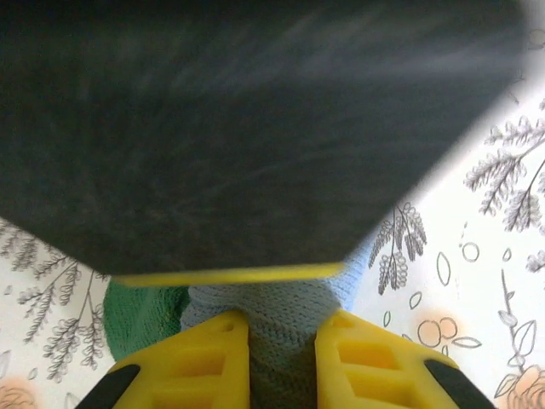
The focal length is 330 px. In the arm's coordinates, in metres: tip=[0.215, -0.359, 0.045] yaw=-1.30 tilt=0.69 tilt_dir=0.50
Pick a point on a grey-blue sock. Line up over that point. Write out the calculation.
Grey-blue sock: at (277, 311)
Going straight down, the gripper lands at: (281, 326)
Offset right in the image ~ 0.002 m
Offset up in the image ~ 0.006 m
Image right, in the arm's axes = (cos(yaw), sin(yaw)) = (cos(-1.30), sin(-1.30)) = (0.267, -0.964)
Image up, in the arm's axes = (-sin(yaw), cos(yaw)) = (0.964, 0.267)
Move = offset right * image right + offset up * image up = 0.002 * (0.267, -0.964) + 0.006 * (0.964, 0.267) = (0.006, 0.000) m
Goal = tip + move = (0.215, -0.359) + (0.006, 0.000) = (0.221, -0.359) m
Distance to move = sqrt(0.006**2 + 0.000**2) = 0.006 m
Already lined up (within 0.02 m)? 0.006 < 0.02, so yes
